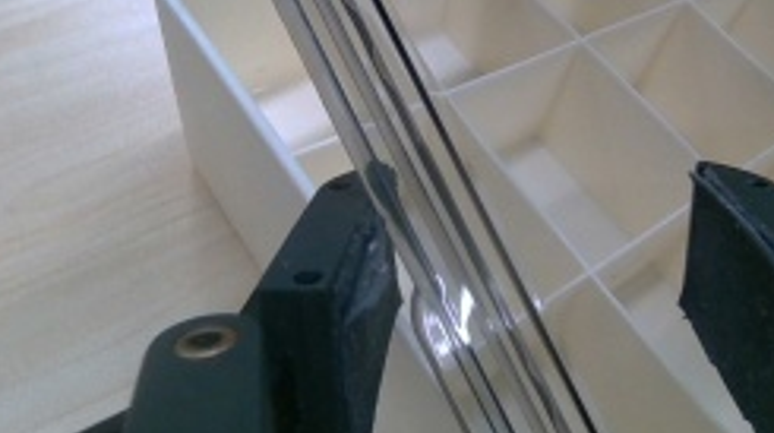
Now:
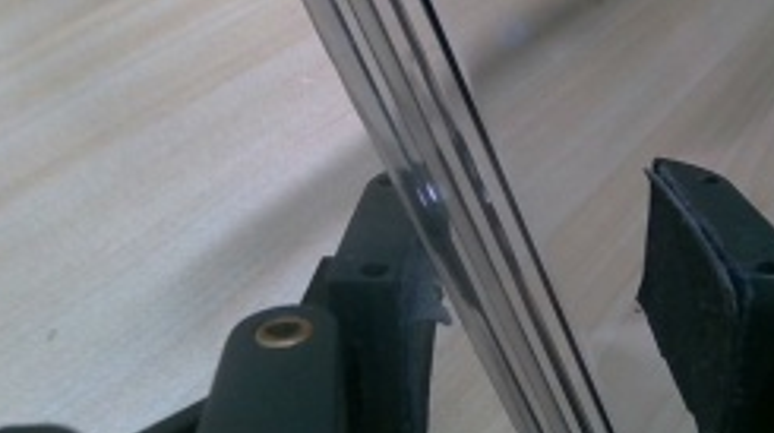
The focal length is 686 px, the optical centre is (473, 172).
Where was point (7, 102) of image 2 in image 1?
out of view
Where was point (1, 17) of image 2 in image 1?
out of view
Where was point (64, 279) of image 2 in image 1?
out of view
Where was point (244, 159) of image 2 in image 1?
out of view
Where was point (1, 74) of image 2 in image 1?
out of view
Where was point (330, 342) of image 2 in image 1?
on the gripper
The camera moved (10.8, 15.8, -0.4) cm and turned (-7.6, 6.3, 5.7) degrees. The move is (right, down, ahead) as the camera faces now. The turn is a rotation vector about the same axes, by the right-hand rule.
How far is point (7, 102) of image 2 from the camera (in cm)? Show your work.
In image 1: out of view, so can't triangulate
Depth ≈ 14.8 cm
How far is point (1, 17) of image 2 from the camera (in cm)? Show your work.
In image 1: out of view, so can't triangulate
Depth ≈ 15.7 cm
